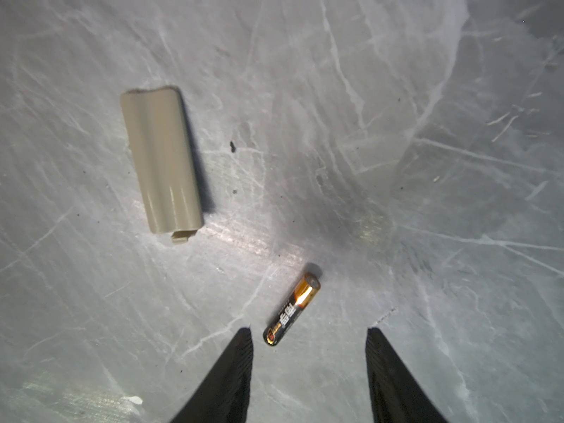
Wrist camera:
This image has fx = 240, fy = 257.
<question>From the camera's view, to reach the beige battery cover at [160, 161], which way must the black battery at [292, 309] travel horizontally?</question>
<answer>Left</answer>
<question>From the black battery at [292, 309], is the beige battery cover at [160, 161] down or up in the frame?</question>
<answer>Up</answer>
